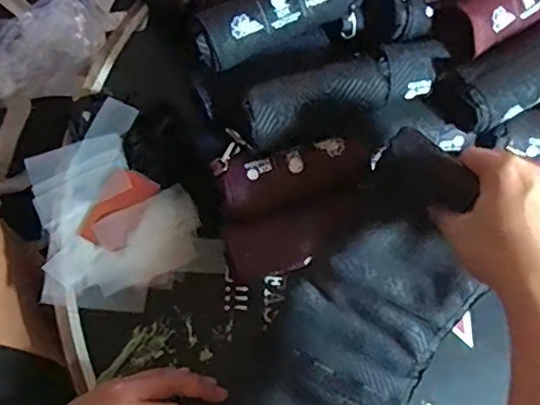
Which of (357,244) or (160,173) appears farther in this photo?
(160,173)

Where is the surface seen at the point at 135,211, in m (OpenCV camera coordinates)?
(-0.142, 0.010, 0.607)

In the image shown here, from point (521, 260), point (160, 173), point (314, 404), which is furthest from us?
point (160, 173)

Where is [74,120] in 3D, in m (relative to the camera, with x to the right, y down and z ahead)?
(-0.223, -0.093, 0.659)

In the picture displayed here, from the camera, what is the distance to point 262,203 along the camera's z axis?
0.58 metres

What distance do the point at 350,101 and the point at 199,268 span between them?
0.22 m

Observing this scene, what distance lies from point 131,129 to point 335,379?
0.33m

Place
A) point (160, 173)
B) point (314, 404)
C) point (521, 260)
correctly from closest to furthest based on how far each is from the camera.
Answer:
point (521, 260) → point (314, 404) → point (160, 173)

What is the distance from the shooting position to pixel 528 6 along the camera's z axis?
58.1 centimetres

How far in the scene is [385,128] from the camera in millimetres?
570

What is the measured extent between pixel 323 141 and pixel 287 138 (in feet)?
0.12

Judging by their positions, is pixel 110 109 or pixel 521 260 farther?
pixel 110 109

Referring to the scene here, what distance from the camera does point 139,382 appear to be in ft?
1.65

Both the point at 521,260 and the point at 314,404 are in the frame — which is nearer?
the point at 521,260

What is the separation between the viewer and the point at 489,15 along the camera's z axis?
559mm

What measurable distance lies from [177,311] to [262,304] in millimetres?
86

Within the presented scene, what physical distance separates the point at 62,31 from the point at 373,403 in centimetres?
74.2

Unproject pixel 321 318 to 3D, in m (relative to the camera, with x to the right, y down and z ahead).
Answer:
(0.048, 0.112, 0.570)

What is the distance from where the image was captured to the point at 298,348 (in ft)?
1.82

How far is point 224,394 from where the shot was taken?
536mm

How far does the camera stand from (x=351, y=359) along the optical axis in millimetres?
549

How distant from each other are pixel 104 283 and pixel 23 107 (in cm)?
50.6

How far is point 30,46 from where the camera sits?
0.95 metres
